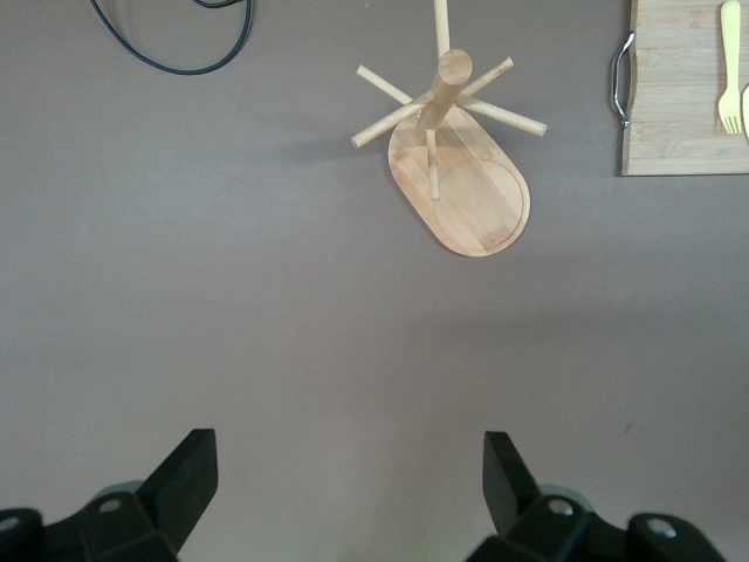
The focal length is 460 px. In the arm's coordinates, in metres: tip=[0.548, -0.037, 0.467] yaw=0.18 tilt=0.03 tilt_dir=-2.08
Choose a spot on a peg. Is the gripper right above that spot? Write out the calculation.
Peg: at (392, 117)
Going straight down, the gripper lands at: (377, 293)
Error right in the image ~ 0.020 m
Error up in the image ~ 0.173 m
Image right, in the arm's axes = (cos(yaw), sin(yaw)) = (cos(0.18), sin(0.18)) = (0.984, 0.179)
Image up, in the arm's axes = (-sin(yaw), cos(yaw)) = (-0.179, 0.984)
Move = error right * image right + error up * image up = 0.020 * (0.984, 0.179) + 0.173 * (-0.179, 0.984) = (-0.011, 0.174) m
New position = tip + move = (0.548, -0.037) + (-0.011, 0.174) = (0.537, 0.137) m
Distance to move = sqrt((-0.011)**2 + 0.174**2) = 0.174 m
Lined up (within 0.02 m)? 0.174 >= 0.02, so no
